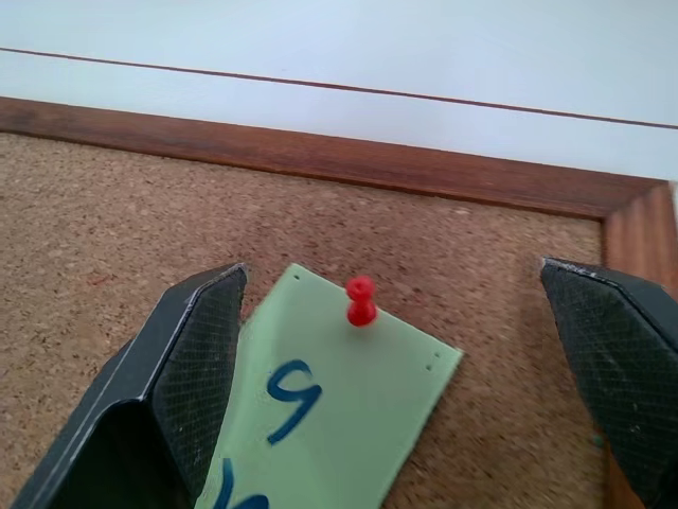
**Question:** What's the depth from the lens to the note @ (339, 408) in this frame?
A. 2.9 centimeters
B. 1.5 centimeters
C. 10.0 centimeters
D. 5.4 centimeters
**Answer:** C. 10.0 centimeters

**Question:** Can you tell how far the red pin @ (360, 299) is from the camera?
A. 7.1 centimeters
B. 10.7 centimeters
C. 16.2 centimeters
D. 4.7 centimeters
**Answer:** B. 10.7 centimeters

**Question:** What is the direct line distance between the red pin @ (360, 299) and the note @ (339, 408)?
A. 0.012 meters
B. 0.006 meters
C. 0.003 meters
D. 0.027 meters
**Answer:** D. 0.027 meters

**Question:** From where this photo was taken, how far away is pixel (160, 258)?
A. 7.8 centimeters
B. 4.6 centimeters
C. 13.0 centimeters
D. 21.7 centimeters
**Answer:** C. 13.0 centimeters

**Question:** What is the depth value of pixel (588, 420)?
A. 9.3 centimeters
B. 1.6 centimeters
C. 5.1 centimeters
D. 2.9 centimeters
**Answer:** A. 9.3 centimeters

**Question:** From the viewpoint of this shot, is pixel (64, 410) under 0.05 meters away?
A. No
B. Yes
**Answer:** A. No

